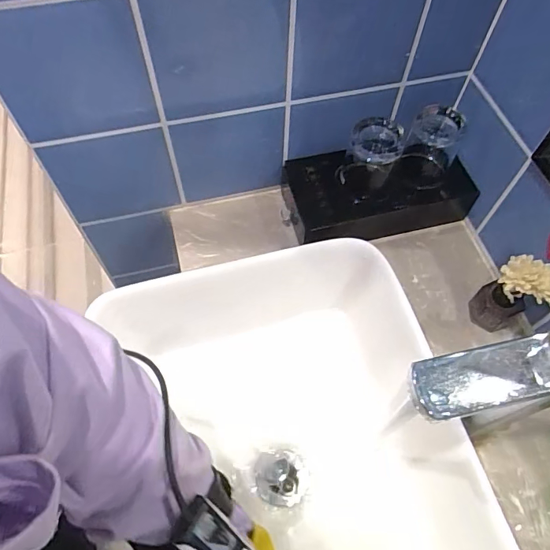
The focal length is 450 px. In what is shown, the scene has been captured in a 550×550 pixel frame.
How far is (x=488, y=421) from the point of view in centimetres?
43.0

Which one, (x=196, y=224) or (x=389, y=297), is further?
(x=196, y=224)

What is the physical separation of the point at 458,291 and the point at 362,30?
1.360 ft

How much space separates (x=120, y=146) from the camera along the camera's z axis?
0.542 m

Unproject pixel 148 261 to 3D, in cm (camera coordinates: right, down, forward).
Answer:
(-18.9, -2.1, 67.3)

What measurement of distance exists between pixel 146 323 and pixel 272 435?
0.674 ft

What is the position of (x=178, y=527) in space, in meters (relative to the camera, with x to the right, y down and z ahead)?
(-0.065, 0.171, 0.306)

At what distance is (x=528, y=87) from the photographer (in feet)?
1.881

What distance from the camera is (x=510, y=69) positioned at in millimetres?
566

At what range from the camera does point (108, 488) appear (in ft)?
0.974

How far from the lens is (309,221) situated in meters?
0.572

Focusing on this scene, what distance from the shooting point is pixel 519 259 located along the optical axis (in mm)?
467

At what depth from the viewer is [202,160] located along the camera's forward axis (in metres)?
0.692

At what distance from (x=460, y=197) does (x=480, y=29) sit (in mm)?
198

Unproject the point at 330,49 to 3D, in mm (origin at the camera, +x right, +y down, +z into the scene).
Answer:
(91, -370, 739)

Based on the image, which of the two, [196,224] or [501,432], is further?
[196,224]

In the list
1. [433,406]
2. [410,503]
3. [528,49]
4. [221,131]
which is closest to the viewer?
[433,406]

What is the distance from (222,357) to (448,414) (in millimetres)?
342

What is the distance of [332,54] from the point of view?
2.439ft

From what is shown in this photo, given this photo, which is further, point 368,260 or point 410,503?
point 368,260

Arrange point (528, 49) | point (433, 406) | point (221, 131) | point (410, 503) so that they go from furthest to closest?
point (221, 131)
point (528, 49)
point (410, 503)
point (433, 406)

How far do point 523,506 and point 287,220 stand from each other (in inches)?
17.28

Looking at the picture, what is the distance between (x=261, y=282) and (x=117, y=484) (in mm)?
313
